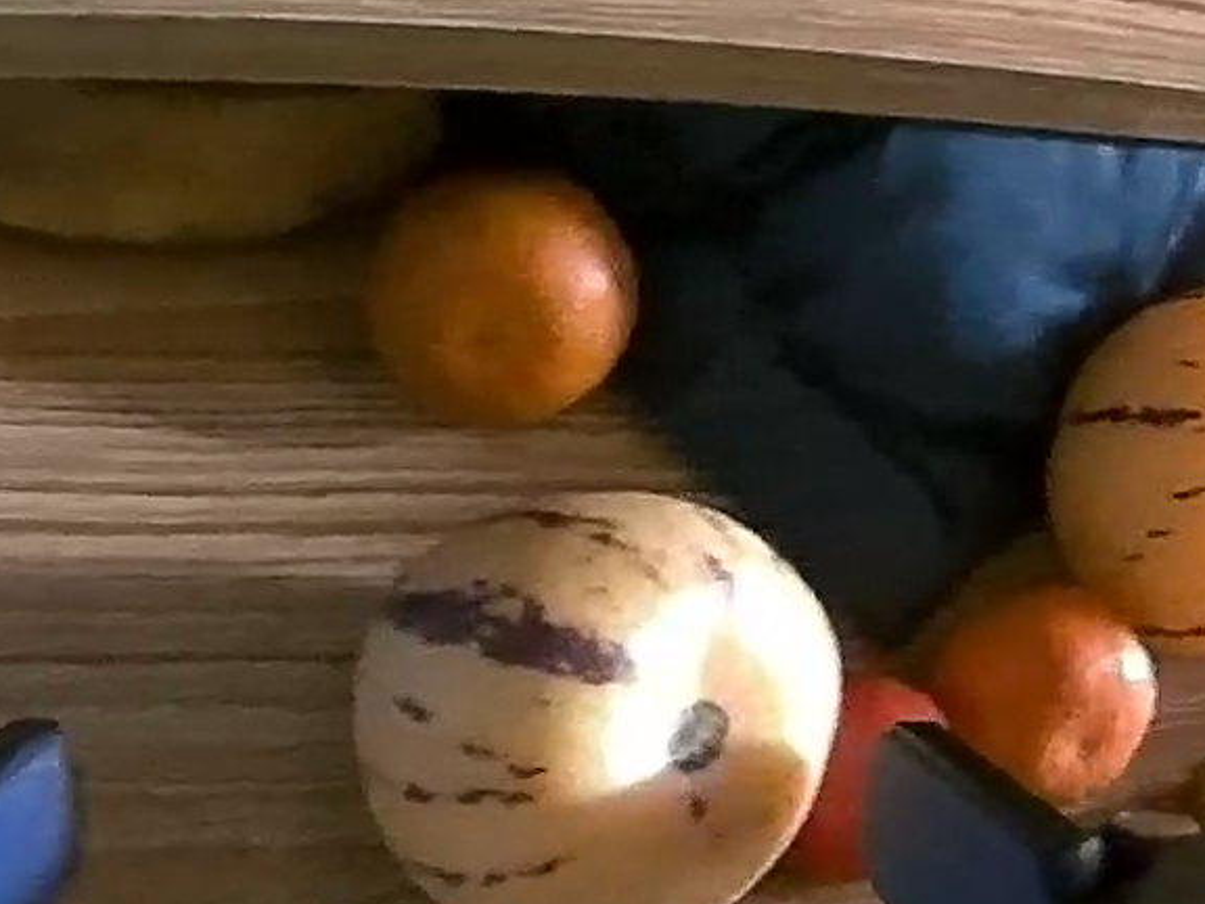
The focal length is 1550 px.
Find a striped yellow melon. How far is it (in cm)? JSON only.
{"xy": [590, 720], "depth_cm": 13.9}
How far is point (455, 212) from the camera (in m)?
0.180
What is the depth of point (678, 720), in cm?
14.3
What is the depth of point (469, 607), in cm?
14.5
